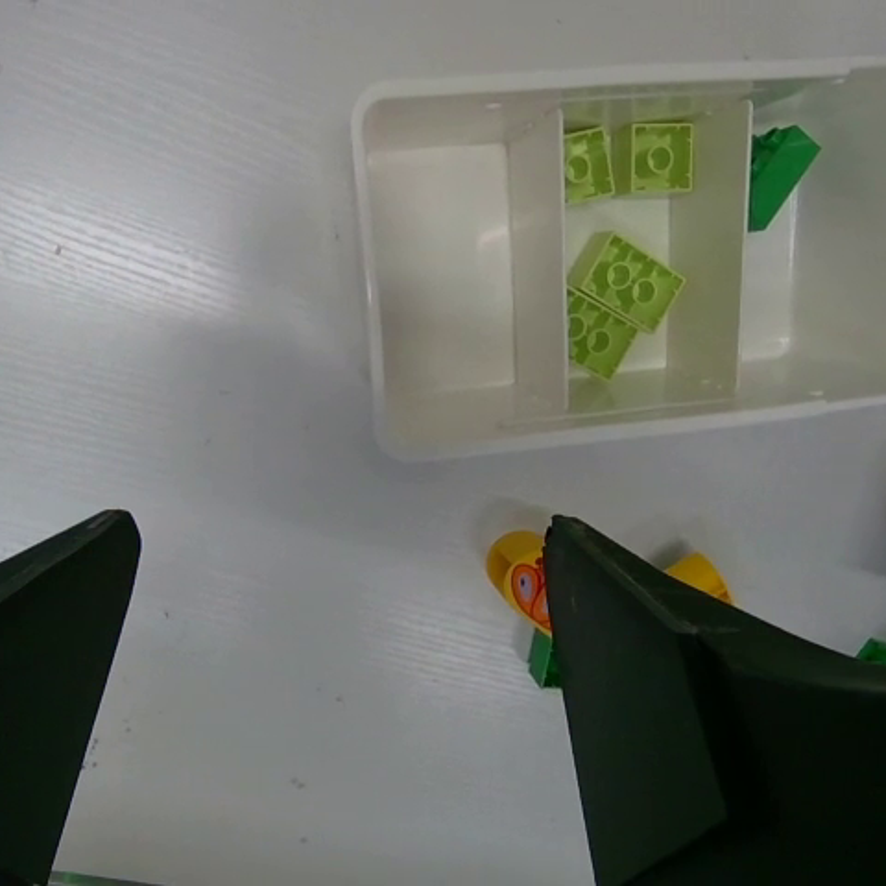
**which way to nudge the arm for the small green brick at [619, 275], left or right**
Right

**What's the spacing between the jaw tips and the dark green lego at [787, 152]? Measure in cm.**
33.4 cm

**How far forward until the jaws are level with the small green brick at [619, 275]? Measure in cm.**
21.6 cm

